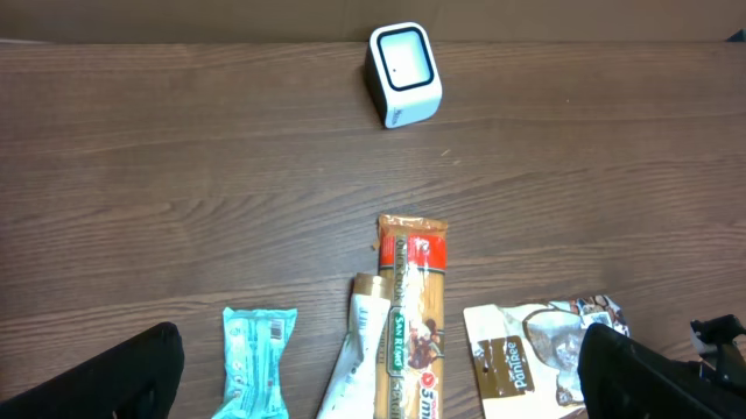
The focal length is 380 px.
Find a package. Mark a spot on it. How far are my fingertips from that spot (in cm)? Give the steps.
Where the fingertips would meet: at (370, 344), depth: about 9.5 cm
Package: at (410, 234), depth: about 50.5 cm
Forward = object depth - fingertip depth = 50.5 - 9.5 = 41.0 cm
Right of the fingertips: about 4.9 cm
Down from the fingertips: about -0.2 cm
Straight-line distance = sqrt(forward^2 + right^2 + down^2) = sqrt(41.0^2 + 4.9^2 + (-0.2)^2) = 41.3 cm
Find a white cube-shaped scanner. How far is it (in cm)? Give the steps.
Position in the image: (402, 79)
Edge pixels: (387, 26), (415, 122)
Apparent size = sqrt((415 - 387)^2 + (122 - 26)^2) = 100 px
Physical size: about 14.0 cm
Depth = focal length * physical size / apparent size = 380 * 14.0 / 100 = 53.2 cm
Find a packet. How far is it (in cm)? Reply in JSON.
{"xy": [258, 329], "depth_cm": 43.3}
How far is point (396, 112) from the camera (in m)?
0.542
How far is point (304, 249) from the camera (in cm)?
50.3
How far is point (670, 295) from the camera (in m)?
0.577
